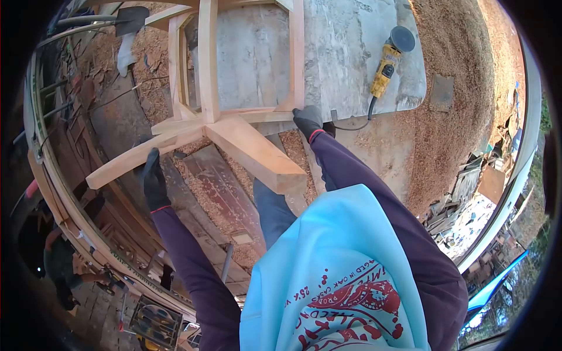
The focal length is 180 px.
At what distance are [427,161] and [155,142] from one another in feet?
5.281

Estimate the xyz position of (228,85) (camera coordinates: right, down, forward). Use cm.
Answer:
(-19.4, -31.8, 58.0)

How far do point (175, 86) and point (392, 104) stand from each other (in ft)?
2.660

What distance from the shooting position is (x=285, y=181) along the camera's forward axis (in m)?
0.222

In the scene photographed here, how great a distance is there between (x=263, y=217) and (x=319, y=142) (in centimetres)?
35.4

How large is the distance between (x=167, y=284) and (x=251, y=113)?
8.235 feet

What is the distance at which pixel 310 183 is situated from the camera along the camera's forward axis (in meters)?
1.280

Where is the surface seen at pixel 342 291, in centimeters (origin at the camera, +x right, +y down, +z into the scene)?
(5.8, 11.2, 13.6)

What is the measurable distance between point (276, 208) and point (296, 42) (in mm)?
562

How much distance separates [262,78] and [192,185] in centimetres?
99.6

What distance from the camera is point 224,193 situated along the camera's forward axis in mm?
1291

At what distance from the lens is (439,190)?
130.5 cm

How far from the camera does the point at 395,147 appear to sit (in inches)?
41.46

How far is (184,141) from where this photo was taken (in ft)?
1.333

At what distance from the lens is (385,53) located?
433 mm

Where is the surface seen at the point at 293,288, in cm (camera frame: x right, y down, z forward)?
(1.2, 12.0, 15.9)

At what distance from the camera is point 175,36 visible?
1.326 feet

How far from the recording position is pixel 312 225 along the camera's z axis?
9.03 inches
